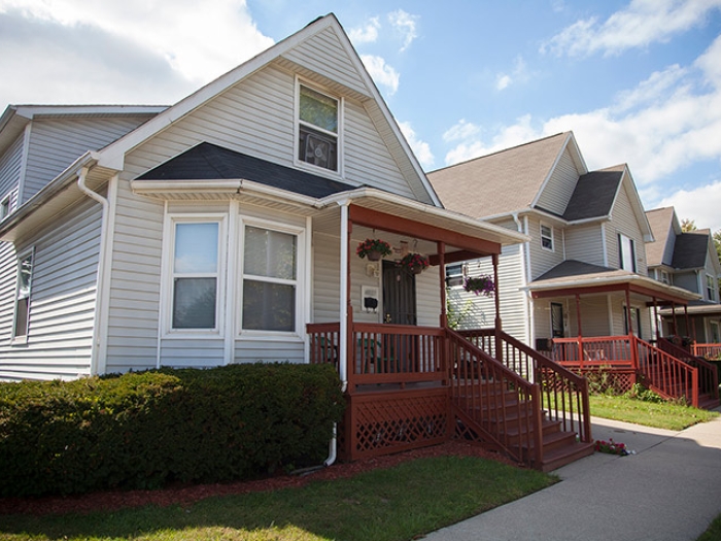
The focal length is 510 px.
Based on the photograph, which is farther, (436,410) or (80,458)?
(436,410)

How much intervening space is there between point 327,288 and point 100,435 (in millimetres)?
4894

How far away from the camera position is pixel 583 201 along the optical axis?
19.7m

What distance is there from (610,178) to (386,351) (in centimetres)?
1593

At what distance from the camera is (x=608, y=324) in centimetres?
1840

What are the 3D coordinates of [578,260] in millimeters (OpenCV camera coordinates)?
(8128, -387, 19013)

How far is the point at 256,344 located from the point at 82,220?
10.6ft

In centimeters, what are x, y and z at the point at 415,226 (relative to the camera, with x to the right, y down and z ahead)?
(90, -72, 831)

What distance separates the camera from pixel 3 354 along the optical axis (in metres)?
10.3

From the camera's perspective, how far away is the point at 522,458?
703cm

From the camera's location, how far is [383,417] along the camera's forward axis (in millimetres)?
7311

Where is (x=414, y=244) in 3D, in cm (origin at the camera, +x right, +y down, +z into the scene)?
(109, -52, 1032)

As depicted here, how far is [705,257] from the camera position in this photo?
92.6 ft

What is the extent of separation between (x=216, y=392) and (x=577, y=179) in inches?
762

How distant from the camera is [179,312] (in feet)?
23.5

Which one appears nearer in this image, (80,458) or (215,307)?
(80,458)

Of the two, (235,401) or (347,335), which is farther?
(347,335)

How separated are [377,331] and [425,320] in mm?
4109

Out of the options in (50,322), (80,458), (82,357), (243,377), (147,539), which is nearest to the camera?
(147,539)

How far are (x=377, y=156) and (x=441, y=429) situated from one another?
5.79 metres

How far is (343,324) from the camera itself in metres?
6.99

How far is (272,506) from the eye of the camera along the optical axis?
4.92m

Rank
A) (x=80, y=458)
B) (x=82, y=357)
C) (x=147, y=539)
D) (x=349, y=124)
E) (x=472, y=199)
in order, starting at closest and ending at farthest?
(x=147, y=539), (x=80, y=458), (x=82, y=357), (x=349, y=124), (x=472, y=199)
